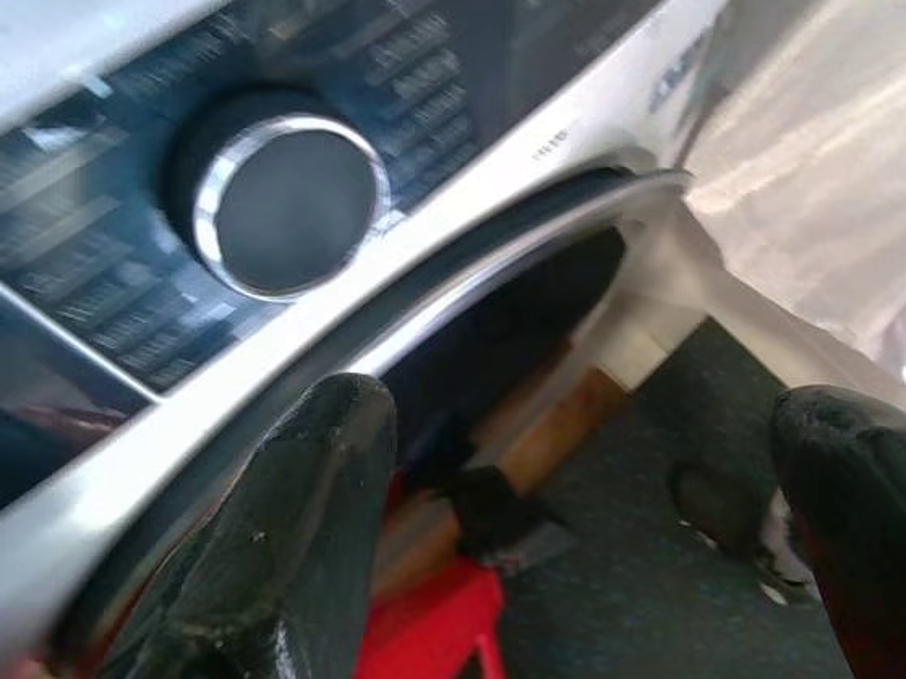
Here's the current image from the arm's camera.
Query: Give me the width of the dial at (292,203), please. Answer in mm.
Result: 47mm
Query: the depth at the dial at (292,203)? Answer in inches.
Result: 6.3in
